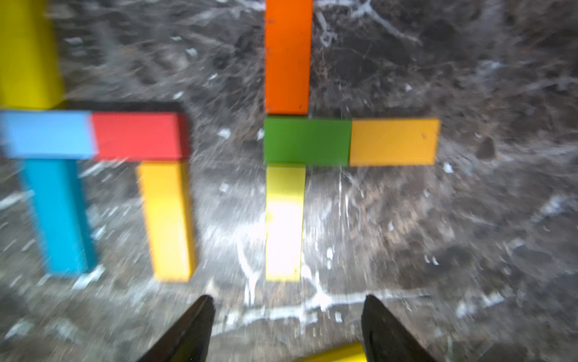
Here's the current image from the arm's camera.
How wide is the short yellow block seen at (x=286, y=177) where the fingers would close on it (inches)? Answer: 1.1
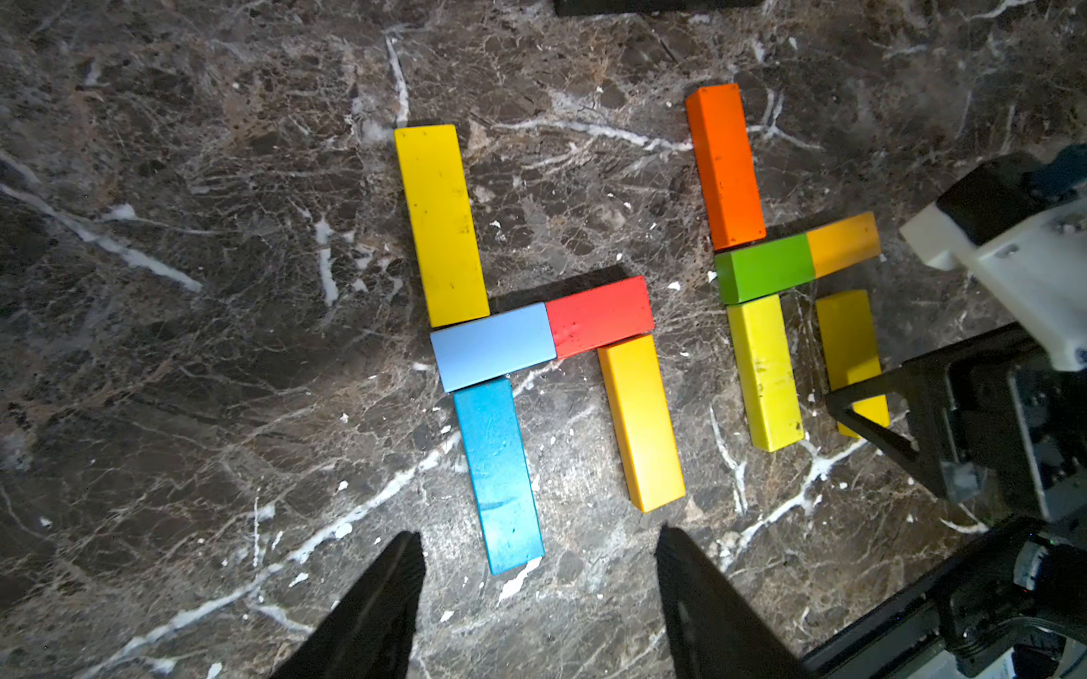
How wide is the red-orange block seen at (x=715, y=107) where the fingers would close on it (inches)? Answer: 1.3
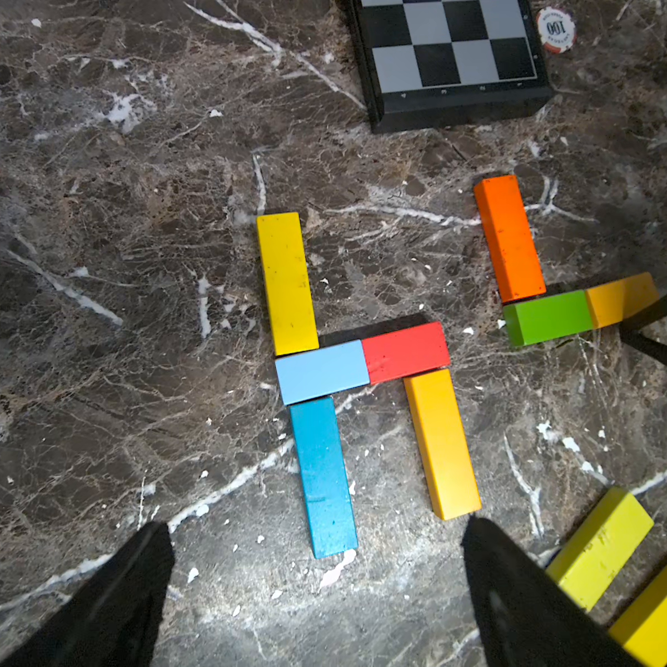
How wide is the bright yellow long block seen at (x=430, y=390) where the fingers would close on it (inches)? Answer: 1.3
